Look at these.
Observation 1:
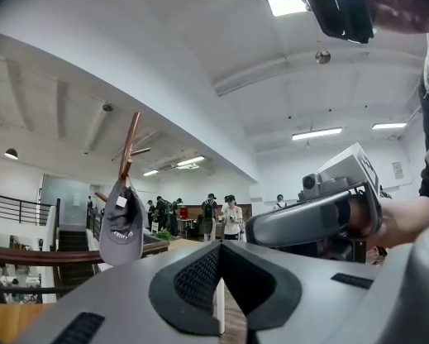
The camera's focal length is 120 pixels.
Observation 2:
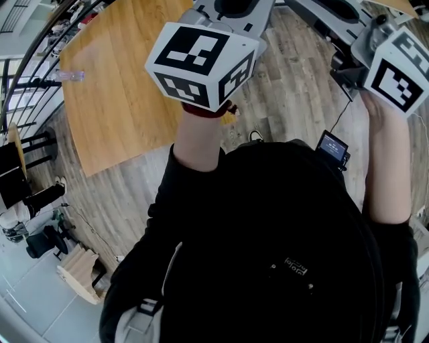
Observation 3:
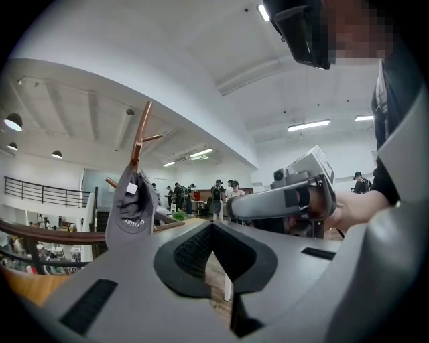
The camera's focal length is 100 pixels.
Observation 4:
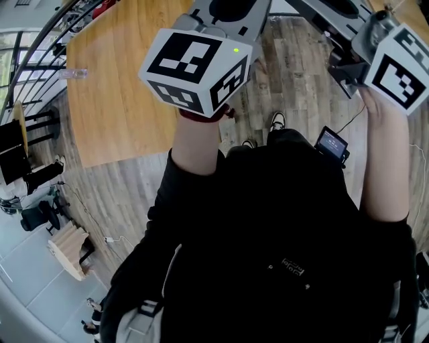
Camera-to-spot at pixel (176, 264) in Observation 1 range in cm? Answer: 6.3 centimetres
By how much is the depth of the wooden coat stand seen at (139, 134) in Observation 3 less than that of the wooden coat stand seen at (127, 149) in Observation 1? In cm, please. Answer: 11.2 centimetres
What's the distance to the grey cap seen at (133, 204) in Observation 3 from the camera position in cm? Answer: 27.7 centimetres
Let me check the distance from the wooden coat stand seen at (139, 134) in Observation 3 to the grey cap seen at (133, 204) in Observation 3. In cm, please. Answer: 25.9 centimetres
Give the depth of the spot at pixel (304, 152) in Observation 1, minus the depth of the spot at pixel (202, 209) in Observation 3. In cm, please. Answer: -153.8 centimetres
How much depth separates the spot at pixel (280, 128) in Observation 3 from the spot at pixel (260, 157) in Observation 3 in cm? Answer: 85.4 centimetres
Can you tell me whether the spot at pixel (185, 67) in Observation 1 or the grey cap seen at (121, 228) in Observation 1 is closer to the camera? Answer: the grey cap seen at (121, 228) in Observation 1
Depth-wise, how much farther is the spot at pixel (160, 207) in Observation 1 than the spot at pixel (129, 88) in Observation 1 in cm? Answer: 311.0 centimetres
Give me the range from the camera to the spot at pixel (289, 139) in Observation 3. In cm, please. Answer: 317.7 centimetres
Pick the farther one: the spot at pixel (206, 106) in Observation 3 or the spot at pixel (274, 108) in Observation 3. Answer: the spot at pixel (274, 108) in Observation 3
